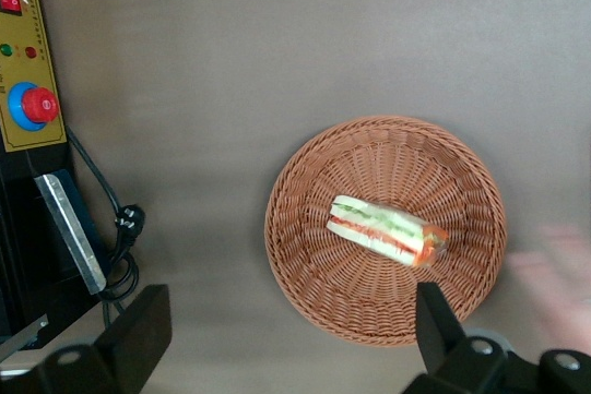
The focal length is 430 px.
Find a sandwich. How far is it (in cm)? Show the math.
Position in the image: (386, 230)
Endpoints: (331, 207), (441, 254)
Size in the image = √((441 − 331)² + (254 − 207)²) = 120 px
Real size ≈ 14.5 cm
Depth = focal length × real size / size in the image = 430 × 14.5 / 120 = 52.0 cm
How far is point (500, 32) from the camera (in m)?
0.530
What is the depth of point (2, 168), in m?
0.465
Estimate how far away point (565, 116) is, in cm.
54.1
